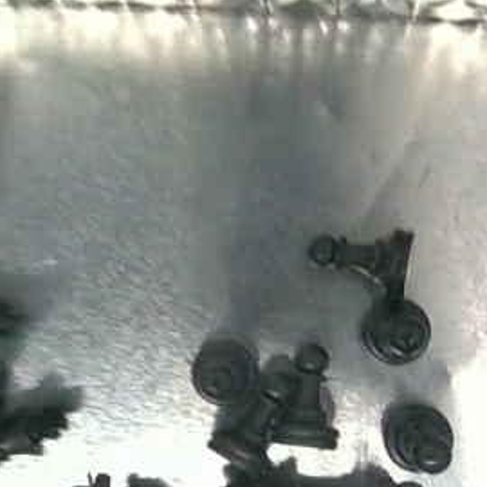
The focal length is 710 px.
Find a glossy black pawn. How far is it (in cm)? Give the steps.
Location: (305, 426)
Endpoints: (305, 345), (305, 446)
Apparent size = 446 - 345 = 101 px
Physical size ≈ 2.3 cm
Distance = focal length × physical size / apparent size = 710 × 2.3 / 101 = 16.2 cm
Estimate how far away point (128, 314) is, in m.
0.174
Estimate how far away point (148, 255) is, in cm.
17.4
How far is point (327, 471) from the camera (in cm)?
16.9
